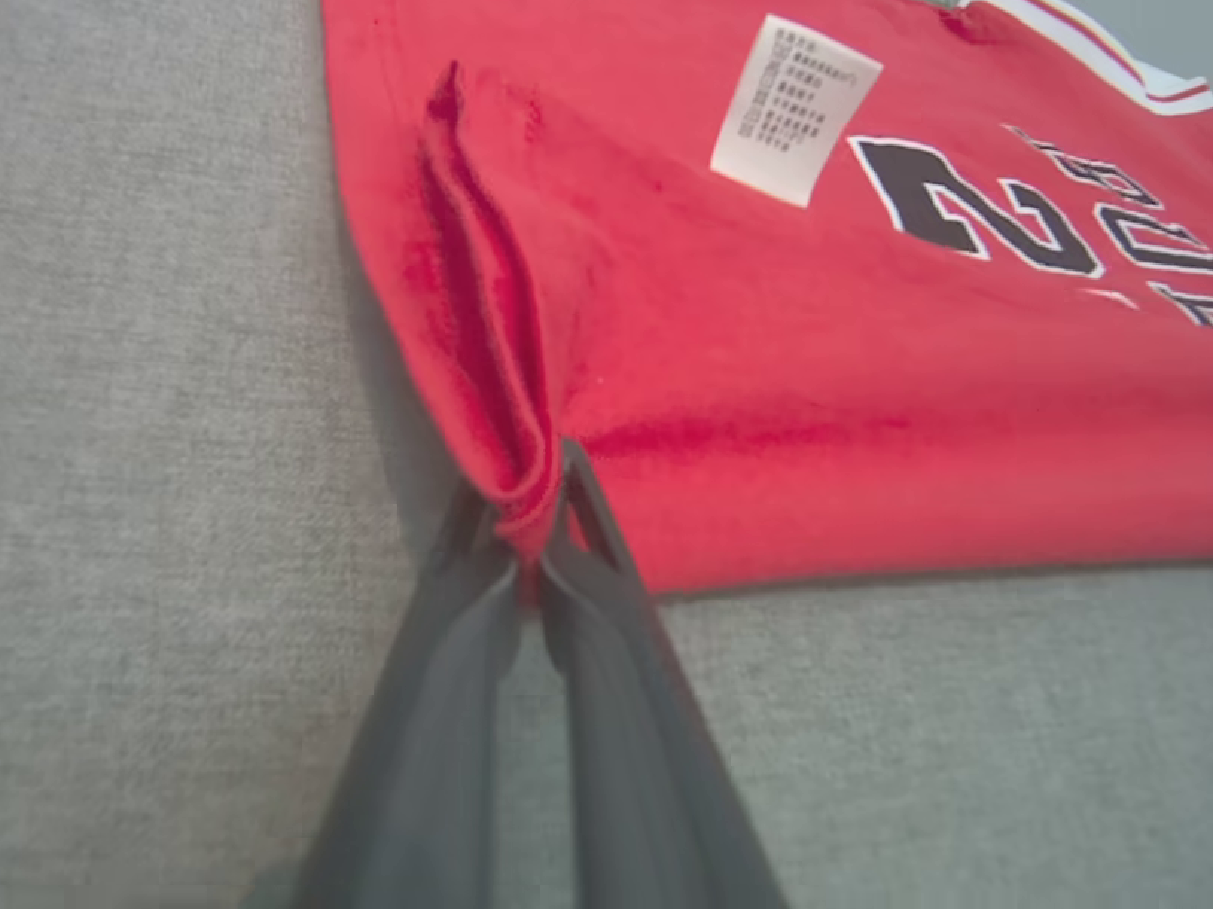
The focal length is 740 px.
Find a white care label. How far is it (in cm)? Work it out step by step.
Position in the image: (808, 78)
Edges: (757, 190), (825, 38)
Size in pixels = √((825 − 757)² + (190 − 38)²) = 167 px
True size ≈ 3.2 cm
Distance from the camera = focal length × true size ÷ size in pixels = 740 × 3.2 ÷ 167 = 14.2 cm
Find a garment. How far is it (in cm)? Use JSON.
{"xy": [974, 363], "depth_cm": 14.7}
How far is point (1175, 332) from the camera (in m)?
0.171
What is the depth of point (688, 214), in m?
0.147
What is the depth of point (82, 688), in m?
0.085
